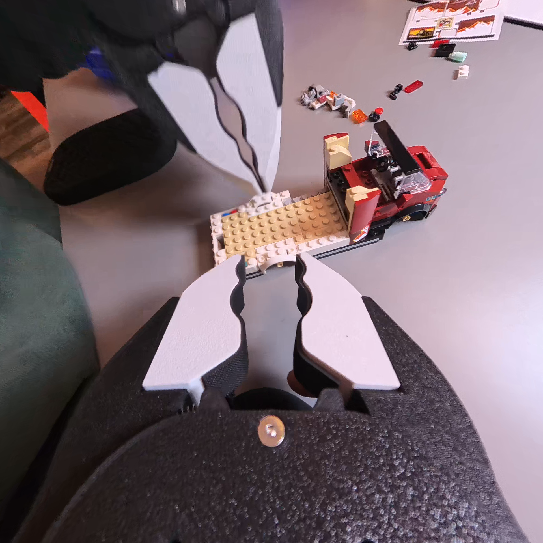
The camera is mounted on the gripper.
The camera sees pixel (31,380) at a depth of 0.16 m.
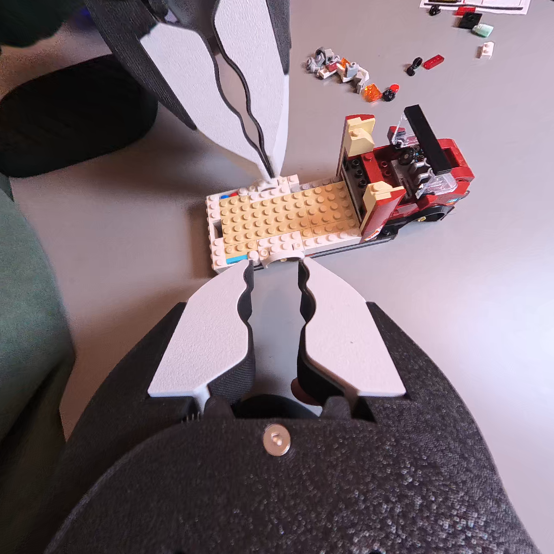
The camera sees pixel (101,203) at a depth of 0.22 m.
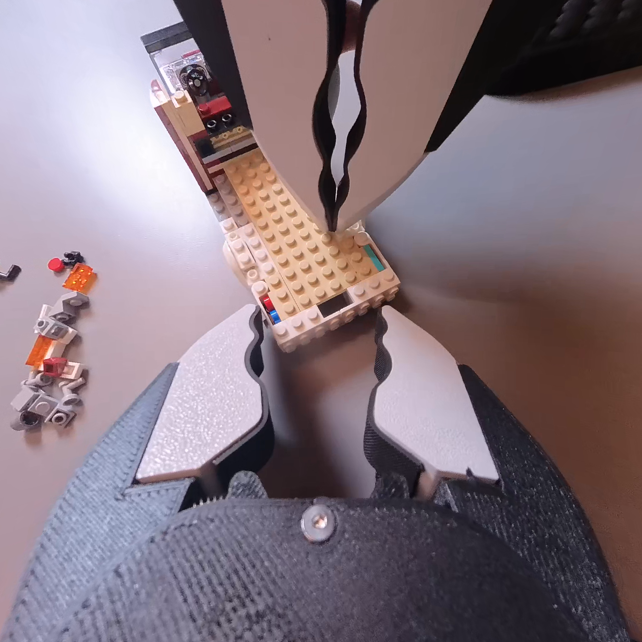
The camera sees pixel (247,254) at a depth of 0.14 m.
